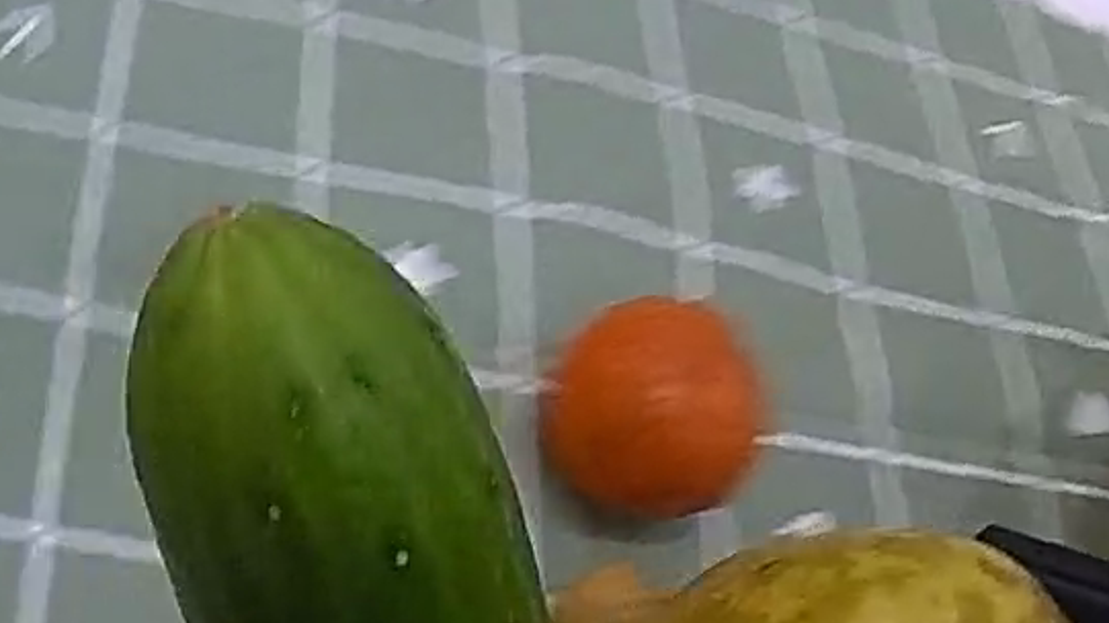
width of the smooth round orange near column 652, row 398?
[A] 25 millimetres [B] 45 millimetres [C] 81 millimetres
B
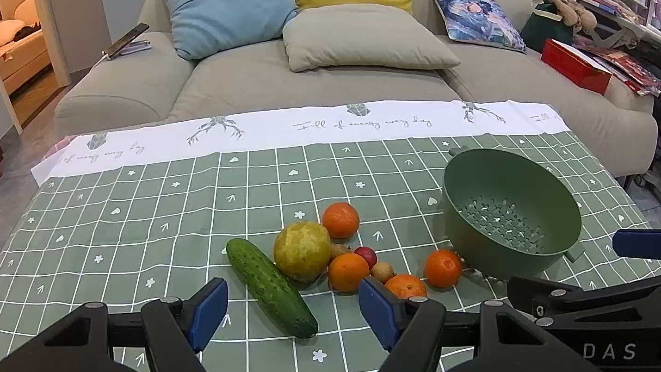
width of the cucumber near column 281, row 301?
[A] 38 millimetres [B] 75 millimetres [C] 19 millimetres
A
